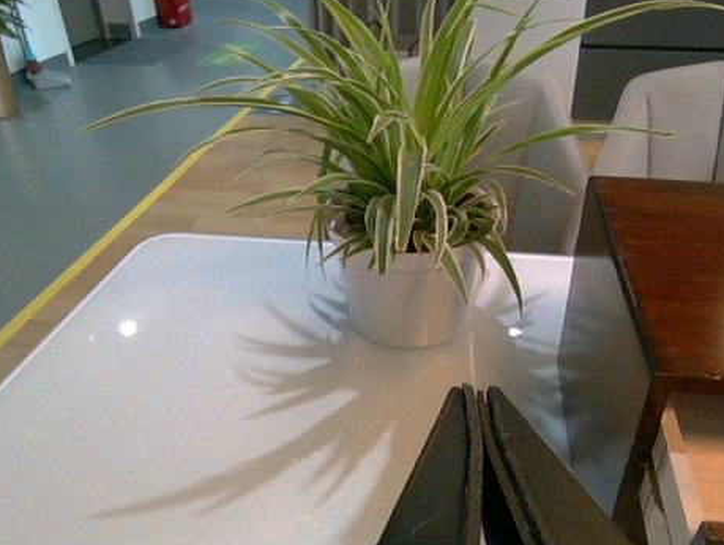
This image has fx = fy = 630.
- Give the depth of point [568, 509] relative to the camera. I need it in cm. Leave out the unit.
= 6.9
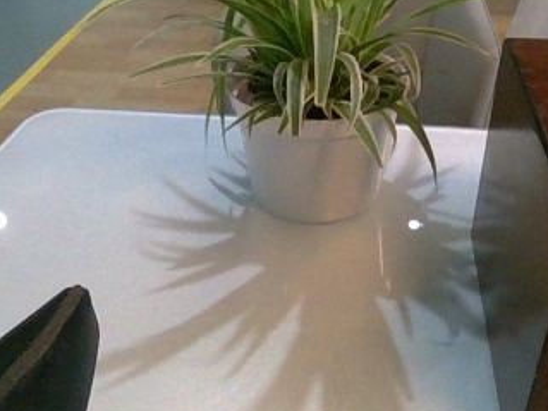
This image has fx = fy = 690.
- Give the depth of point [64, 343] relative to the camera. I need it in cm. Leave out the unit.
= 9.1
